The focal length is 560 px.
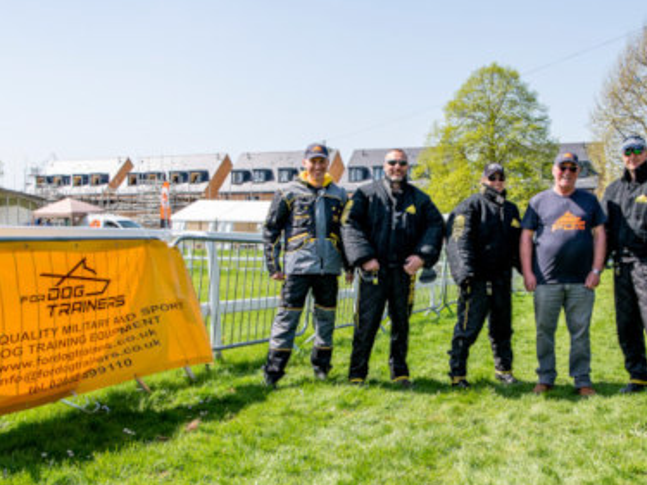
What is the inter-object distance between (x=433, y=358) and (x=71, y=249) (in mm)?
4015

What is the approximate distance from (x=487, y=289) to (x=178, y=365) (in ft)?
9.59

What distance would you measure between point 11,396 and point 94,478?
3.70ft

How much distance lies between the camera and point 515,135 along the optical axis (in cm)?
3521

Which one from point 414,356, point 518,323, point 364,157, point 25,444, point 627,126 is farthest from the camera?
point 364,157

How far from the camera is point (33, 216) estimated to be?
4034 cm

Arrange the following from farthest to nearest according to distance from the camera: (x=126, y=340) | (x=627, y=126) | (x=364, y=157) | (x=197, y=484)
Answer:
(x=364, y=157) > (x=627, y=126) > (x=126, y=340) > (x=197, y=484)

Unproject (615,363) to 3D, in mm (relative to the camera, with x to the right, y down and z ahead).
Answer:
(3356, 1392, 6055)

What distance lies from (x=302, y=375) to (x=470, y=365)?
1.89m

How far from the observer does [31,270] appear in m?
4.33

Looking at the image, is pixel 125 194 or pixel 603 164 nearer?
pixel 603 164

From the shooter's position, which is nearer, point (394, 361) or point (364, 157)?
point (394, 361)

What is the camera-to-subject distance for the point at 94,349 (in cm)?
466

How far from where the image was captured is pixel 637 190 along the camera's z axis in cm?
477

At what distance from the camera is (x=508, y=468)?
3291mm

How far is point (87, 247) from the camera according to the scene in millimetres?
4722

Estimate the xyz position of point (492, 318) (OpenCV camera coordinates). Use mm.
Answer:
(1650, 738, 5257)

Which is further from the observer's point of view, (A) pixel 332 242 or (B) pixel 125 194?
(B) pixel 125 194

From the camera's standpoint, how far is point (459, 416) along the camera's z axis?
14.2 feet

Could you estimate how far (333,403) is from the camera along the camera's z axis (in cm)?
477

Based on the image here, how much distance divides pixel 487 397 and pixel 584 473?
1.61 m

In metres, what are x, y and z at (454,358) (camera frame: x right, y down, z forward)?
(1.28, 1.12, 5.28)

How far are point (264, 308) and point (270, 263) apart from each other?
1722mm
